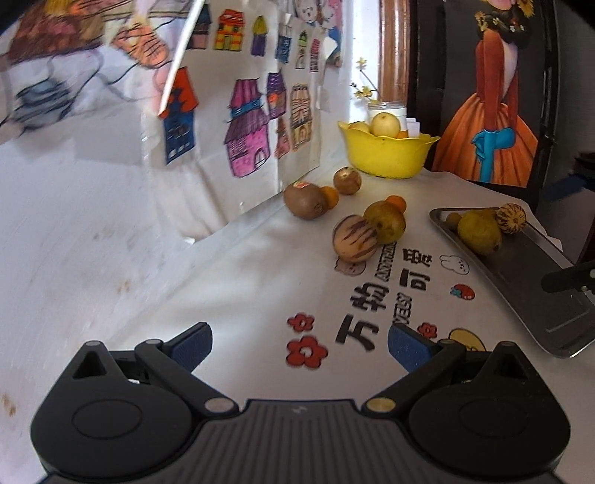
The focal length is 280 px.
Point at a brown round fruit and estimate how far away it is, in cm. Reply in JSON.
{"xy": [346, 180], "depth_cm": 44.0}
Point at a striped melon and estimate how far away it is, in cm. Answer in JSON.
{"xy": [511, 217], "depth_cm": 32.9}
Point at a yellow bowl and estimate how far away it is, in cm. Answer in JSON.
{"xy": [385, 157], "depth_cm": 48.4}
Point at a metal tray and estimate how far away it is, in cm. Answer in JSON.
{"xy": [517, 276], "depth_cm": 26.7}
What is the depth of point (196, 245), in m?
0.262
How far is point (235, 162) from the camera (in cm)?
27.7
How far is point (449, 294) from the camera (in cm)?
24.9
